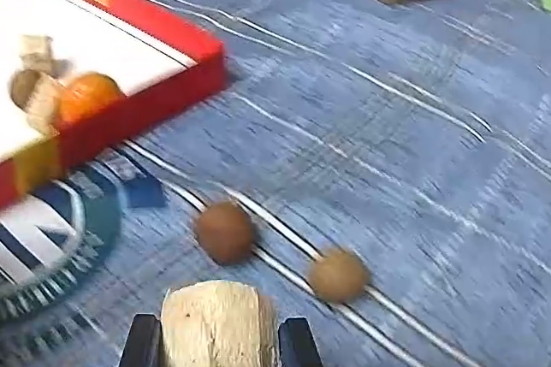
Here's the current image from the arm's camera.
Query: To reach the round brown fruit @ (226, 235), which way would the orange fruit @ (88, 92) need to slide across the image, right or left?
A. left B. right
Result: B
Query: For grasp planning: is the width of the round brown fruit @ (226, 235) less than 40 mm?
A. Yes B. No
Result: A
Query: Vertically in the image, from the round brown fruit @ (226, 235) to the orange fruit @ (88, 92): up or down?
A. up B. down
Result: A
